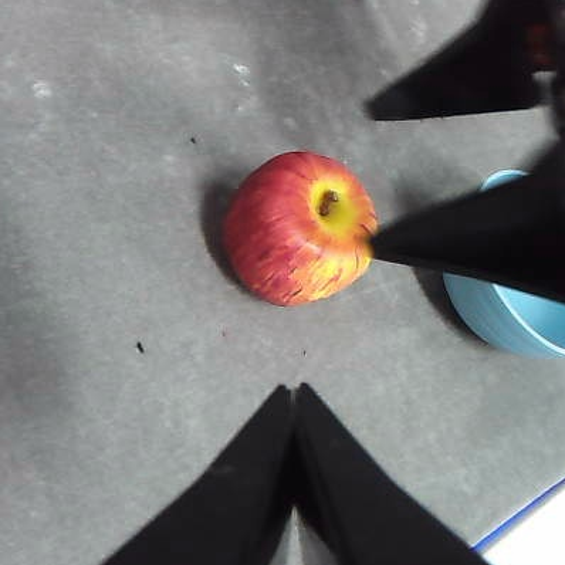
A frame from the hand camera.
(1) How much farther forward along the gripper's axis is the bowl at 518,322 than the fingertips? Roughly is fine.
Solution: 20 centimetres
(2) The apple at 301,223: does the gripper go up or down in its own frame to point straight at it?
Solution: down
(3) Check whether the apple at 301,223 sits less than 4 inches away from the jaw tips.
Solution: no
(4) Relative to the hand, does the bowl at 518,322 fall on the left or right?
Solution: right
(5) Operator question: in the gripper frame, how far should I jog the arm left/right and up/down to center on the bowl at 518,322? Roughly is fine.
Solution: right 12 centimetres / down 9 centimetres
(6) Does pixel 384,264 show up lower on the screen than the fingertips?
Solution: no
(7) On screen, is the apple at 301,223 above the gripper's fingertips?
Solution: yes
